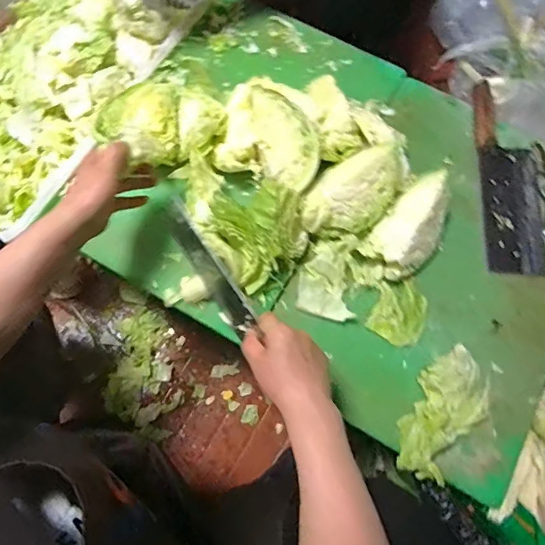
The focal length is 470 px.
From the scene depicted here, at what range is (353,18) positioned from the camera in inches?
51.15

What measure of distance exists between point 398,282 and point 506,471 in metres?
0.274

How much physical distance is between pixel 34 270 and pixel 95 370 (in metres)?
0.495

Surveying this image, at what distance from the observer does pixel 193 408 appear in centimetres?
89.2

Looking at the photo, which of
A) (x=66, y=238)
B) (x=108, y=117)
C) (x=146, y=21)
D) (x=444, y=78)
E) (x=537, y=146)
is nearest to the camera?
(x=66, y=238)

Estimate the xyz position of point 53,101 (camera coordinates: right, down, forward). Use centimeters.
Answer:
(-38.7, -30.2, 78.7)

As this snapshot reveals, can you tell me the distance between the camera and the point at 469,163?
759 mm

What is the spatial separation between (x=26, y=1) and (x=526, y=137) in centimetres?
96.6

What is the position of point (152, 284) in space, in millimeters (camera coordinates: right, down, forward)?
(-170, 18, 643)

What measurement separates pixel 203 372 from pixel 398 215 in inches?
19.00

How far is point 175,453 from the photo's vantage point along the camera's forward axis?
871mm

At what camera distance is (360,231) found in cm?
67.6

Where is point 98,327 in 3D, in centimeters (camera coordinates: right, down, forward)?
(-35.0, 11.0, 91.2)

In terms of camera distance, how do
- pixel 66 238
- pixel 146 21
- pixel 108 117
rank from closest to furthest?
pixel 66 238 < pixel 108 117 < pixel 146 21

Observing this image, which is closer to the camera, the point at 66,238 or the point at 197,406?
the point at 66,238

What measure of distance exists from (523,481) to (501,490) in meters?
0.049

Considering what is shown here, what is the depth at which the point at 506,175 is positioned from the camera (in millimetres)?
759

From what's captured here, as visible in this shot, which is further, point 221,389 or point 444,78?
point 444,78

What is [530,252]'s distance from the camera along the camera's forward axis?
0.720 meters

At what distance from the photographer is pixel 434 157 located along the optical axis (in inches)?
29.98

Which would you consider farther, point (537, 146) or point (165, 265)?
point (537, 146)

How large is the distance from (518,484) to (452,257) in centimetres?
31.6

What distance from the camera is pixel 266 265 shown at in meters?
0.622
